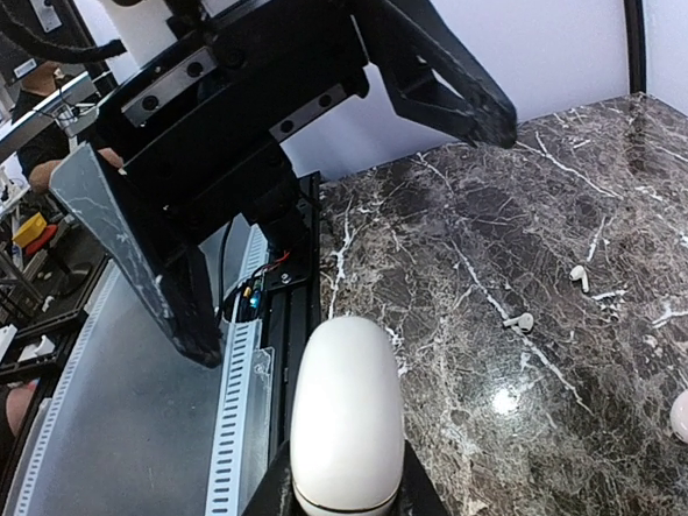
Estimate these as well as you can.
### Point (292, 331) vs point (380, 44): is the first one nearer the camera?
no

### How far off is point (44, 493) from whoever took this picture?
38.2 cm

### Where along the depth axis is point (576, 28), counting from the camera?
59.7 cm

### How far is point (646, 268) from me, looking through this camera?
35.2 cm

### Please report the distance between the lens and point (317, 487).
6.3 cm

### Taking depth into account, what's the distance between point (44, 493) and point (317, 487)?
59.8 cm

